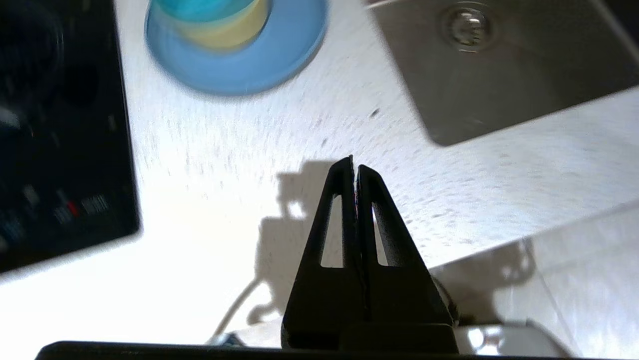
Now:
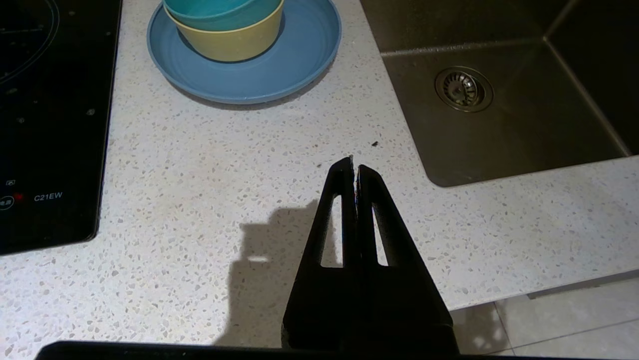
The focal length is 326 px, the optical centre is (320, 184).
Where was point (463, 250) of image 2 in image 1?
[465, 205]
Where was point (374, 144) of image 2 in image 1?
[375, 112]
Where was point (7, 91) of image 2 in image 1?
[35, 108]
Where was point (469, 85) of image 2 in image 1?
[475, 21]
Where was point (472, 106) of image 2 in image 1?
[480, 44]
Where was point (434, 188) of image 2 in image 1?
[435, 148]
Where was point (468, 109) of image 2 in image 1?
[475, 49]
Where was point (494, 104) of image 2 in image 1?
[503, 38]
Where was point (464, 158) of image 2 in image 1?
[473, 102]
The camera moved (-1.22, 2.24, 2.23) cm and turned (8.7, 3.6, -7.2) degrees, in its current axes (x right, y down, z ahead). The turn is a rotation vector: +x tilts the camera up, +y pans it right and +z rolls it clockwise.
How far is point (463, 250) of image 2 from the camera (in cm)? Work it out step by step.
In image 1: (465, 205)
Lens distortion: small
With the camera's turn undone = (465, 205) rotated by (-8.7, -3.6, 7.2) degrees = (438, 271)
Parallax in x = 438 - 463 = -25 px
Pixels from centre = 438 - 320 = 118 px
Depth = (focal length × move right - pixels from centre × move ahead) / parallax = (326 × (-1.22) - 118 × 2.23) / (-25) = (-397.72 - 263.14) / (-25) = -660.86 / (-25) = 26.4 cm
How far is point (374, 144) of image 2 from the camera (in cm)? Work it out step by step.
In image 1: (375, 112)
Lens distortion: small
With the camera's turn undone = (375, 112) rotated by (-8.7, -3.6, 7.2) degrees = (359, 169)
Parallax in y = 169 - 144 = 25 px
Pixels from centre = 169 - 184 = -15 px
Depth = (focal length × move down - pixels from centre × move ahead) / parallax = (326 × 2.24 - (-15) × 2.23) / 25 = (730.24 - (-33.45)) / 25 = 763.69 / 25 = 30.5 cm
